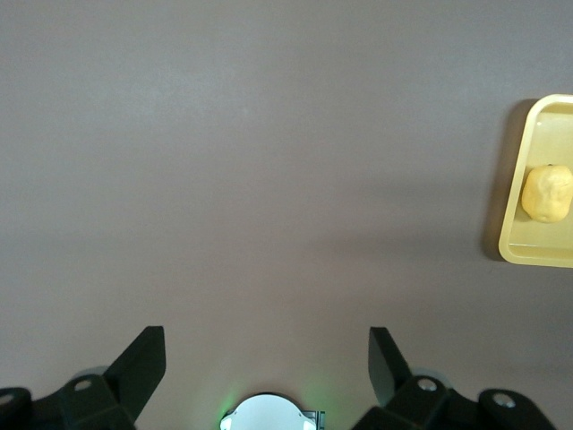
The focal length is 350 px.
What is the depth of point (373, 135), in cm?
54.0
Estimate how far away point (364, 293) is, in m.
0.597
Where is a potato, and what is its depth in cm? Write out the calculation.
Pixel: (548, 193)
Opposite edges: (547, 165), (547, 222)
Size in the image = 222 - 165 = 57 px
Real size ≈ 8.7 cm
Depth = focal length * real size / size in the image = 350 * 8.7 / 57 = 53.4 cm
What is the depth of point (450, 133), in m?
0.534
